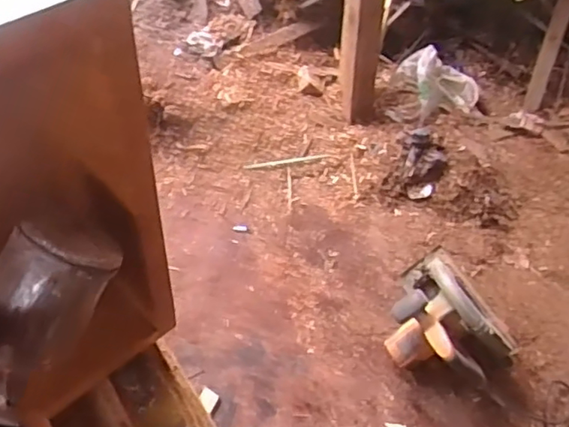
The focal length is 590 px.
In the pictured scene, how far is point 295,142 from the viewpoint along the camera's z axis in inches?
69.36

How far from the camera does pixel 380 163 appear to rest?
163.9cm

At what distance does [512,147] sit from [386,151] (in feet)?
1.330

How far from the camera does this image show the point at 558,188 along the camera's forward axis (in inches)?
65.70

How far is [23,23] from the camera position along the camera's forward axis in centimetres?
30.4

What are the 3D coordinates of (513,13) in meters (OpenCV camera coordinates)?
(0.719, -0.629, 1.871)

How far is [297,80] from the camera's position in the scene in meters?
1.878

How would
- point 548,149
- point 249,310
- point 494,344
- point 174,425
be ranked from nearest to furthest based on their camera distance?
1. point 174,425
2. point 494,344
3. point 249,310
4. point 548,149

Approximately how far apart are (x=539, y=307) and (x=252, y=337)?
710 mm

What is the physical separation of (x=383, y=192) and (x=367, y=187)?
4.5 centimetres

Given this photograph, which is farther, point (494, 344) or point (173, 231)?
point (173, 231)

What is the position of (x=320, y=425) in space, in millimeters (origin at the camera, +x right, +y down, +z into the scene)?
(80, 477, 1341)

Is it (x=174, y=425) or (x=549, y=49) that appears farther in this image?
(x=549, y=49)

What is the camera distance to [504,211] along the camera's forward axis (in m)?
1.608

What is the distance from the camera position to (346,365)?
1.454 meters

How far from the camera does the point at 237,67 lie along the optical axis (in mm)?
1856

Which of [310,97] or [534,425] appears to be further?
[310,97]

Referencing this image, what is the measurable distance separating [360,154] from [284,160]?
0.224 meters

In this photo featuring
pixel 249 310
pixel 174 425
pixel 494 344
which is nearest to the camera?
pixel 174 425

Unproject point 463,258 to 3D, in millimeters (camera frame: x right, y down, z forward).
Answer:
(455, 115, 1521)

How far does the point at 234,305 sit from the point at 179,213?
33.7 centimetres

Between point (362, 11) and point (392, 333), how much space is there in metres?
0.834

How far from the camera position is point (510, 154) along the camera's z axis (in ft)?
5.635
